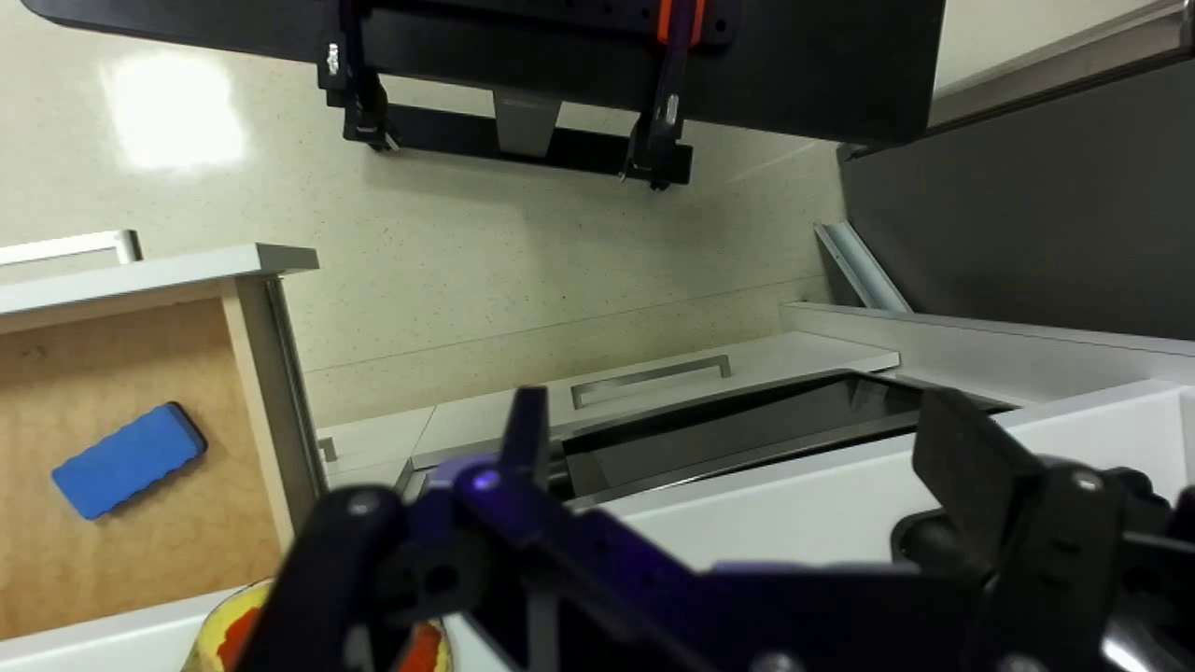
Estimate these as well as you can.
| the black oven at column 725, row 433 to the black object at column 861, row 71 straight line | 408 millimeters |
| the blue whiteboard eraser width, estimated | 54 millimeters |
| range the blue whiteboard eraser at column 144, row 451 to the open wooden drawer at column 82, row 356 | 98 millimeters |
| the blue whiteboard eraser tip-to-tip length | 124 millimeters |
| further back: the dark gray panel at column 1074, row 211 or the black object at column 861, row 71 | the dark gray panel |
